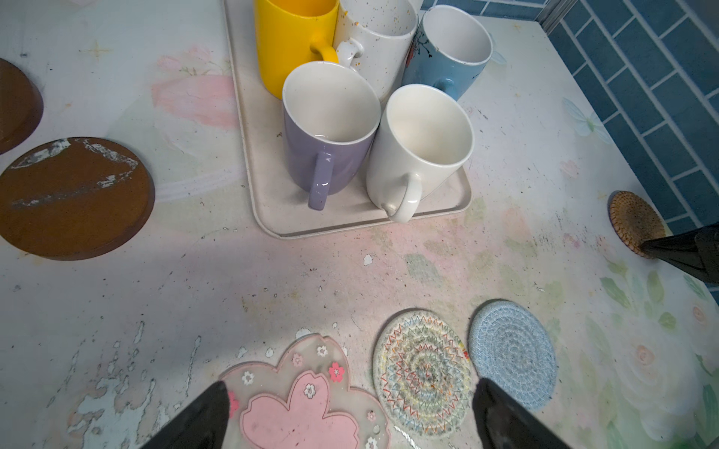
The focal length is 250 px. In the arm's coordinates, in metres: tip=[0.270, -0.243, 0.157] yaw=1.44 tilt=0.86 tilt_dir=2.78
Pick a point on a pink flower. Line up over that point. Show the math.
Pink flower: at (335, 370)
Going straight down, the gripper lands at: (304, 366)
Error right in the picture ≈ 0.029 m
Error up in the picture ≈ -0.003 m
Picture right, in the arm's axes = (cos(yaw), sin(yaw)) = (cos(1.44), sin(1.44)) = (0.130, 0.991)
Picture up, in the arm's axes = (-sin(yaw), cos(yaw)) = (-0.991, 0.130)
Move = error right × picture right + error up × picture up = 0.029 × (0.130, 0.991) + (-0.003) × (-0.991, 0.130) = (0.007, 0.028) m
Target = tip + move = (0.270, -0.243) + (0.007, 0.028) = (0.277, -0.215) m
Length of the move = √(0.007² + 0.028²) = 0.029 m
Lined up already (within 0.02 m)? 0.029 ≥ 0.02, so no
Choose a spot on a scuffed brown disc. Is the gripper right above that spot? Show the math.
Scuffed brown disc: at (76, 188)
Going straight down, the gripper lands at: (304, 366)
Error right in the picture ≈ -0.206 m
Error up in the picture ≈ 0.138 m
Picture right, in the arm's axes = (cos(yaw), sin(yaw)) = (cos(1.44), sin(1.44)) = (0.130, 0.991)
Picture up, in the arm's axes = (-sin(yaw), cos(yaw)) = (-0.991, 0.130)
Move = error right × picture right + error up × picture up = -0.206 × (0.130, 0.991) + 0.138 × (-0.991, 0.130) = (-0.164, -0.186) m
Target = tip + move = (0.270, -0.243) + (-0.164, -0.186) = (0.106, -0.429) m
Length of the move = √((-0.164)² + (-0.186)²) = 0.248 m
Lined up (within 0.02 m)? 0.248 ≥ 0.02, so no
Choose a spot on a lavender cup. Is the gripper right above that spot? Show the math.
Lavender cup: at (330, 103)
Going straight down, the gripper lands at: (304, 366)
Error right in the picture ≈ 0.006 m
Error up in the picture ≈ 0.230 m
Picture right, in the arm's axes = (cos(yaw), sin(yaw)) = (cos(1.44), sin(1.44)) = (0.130, 0.991)
Picture up, in the arm's axes = (-sin(yaw), cos(yaw)) = (-0.991, 0.130)
Move = error right × picture right + error up × picture up = 0.006 × (0.130, 0.991) + 0.230 × (-0.991, 0.130) = (-0.227, 0.036) m
Target = tip + move = (0.270, -0.243) + (-0.227, 0.036) = (0.043, -0.207) m
Length of the move = √((-0.227)² + 0.036²) = 0.230 m
Lined up (within 0.02 m)? 0.230 ≥ 0.02, so no
